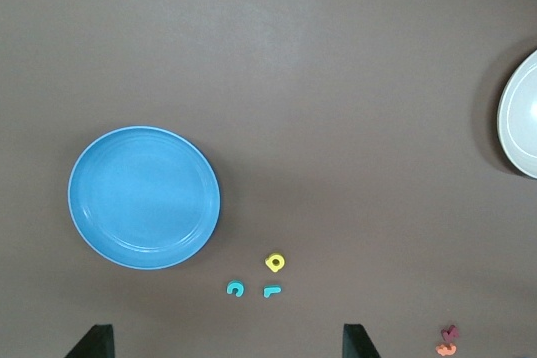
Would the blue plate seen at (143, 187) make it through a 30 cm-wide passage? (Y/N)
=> Y
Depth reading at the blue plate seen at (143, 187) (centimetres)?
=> 52.8 cm
